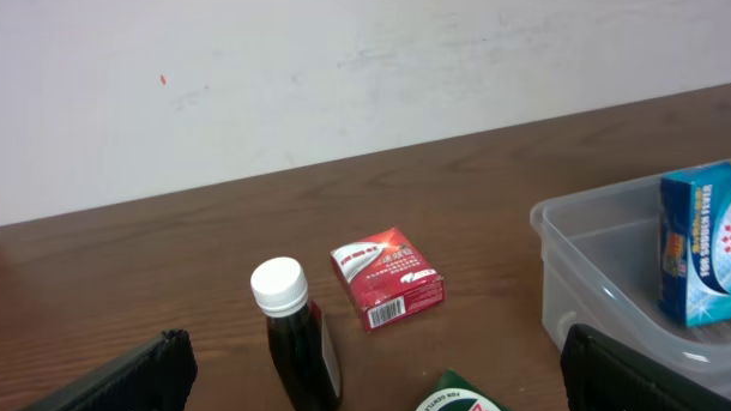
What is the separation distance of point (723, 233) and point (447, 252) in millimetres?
207

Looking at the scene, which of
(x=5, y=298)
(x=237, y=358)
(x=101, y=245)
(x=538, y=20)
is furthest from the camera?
(x=538, y=20)

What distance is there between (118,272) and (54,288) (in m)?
0.070

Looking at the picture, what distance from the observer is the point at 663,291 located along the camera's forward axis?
282 millimetres

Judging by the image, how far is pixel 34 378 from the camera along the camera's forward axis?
1.078ft

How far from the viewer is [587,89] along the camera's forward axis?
1.987ft

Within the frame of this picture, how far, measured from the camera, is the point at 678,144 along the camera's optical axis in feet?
1.628

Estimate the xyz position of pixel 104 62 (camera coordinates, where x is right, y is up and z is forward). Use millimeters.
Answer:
(-346, 189, 516)

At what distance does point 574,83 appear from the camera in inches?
23.58

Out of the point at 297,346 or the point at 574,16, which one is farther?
the point at 574,16

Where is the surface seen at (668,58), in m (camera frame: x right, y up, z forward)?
(0.469, 0.229, 0.595)

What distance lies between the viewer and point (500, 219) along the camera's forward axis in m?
0.418

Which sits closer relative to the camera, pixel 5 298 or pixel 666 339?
pixel 666 339

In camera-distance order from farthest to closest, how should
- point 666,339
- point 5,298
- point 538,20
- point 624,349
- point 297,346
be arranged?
point 538,20
point 5,298
point 297,346
point 666,339
point 624,349

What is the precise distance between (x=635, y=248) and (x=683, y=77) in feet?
1.690

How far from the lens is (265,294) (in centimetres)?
21.5

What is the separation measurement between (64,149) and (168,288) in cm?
32.8

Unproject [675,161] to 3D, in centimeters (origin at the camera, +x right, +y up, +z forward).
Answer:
(37.5, 5.4, 46.4)

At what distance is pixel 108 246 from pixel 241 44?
31.7 cm

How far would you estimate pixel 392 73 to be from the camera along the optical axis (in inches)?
22.17

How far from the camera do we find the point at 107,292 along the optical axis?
16.39 inches

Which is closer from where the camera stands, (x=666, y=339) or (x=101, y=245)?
(x=666, y=339)

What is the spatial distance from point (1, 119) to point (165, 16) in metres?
0.277
